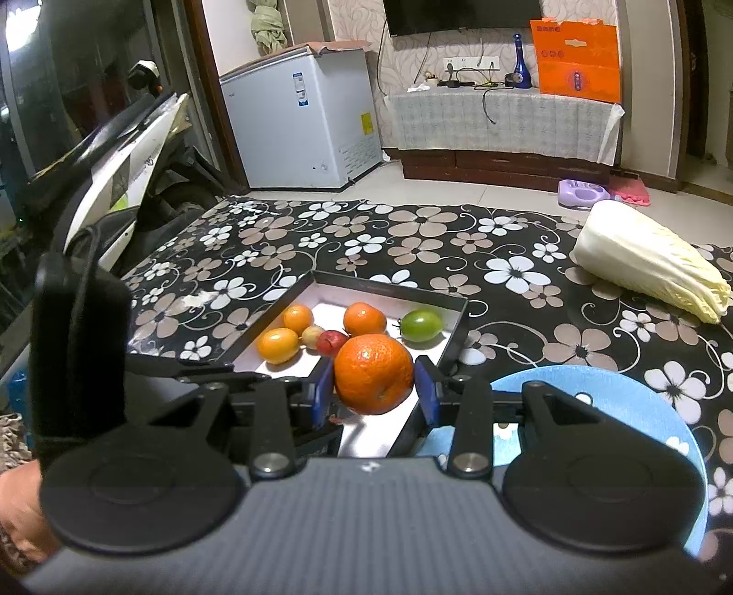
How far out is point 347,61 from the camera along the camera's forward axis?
170.6 centimetres

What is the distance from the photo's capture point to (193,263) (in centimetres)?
52.7

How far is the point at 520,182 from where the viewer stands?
157.9 cm

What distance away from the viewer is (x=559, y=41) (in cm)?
105.5

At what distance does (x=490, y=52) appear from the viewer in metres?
1.56

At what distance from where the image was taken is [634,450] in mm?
46

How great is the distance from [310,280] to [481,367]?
0.645 ft

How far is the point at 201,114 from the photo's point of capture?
1958 millimetres

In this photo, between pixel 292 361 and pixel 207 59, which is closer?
pixel 292 361

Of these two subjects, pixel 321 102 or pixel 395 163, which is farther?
pixel 395 163

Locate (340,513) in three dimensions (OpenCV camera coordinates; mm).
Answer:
(-5, 35, 42)

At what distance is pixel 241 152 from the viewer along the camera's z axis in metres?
2.11

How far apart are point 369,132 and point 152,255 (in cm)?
177.0

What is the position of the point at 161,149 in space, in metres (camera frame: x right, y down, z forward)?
(-0.766, -0.480, 0.998)

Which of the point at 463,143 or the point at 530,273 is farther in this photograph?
the point at 463,143

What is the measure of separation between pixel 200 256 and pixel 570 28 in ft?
5.33

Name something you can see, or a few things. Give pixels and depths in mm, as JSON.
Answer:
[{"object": "orange box", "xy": [577, 60], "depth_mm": 1066}, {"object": "blue plate", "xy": [609, 389], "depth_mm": 194}, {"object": "large orange", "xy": [374, 373], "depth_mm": 137}, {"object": "white chest freezer", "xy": [303, 124], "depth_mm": 1752}]

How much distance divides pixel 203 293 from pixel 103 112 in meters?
2.63
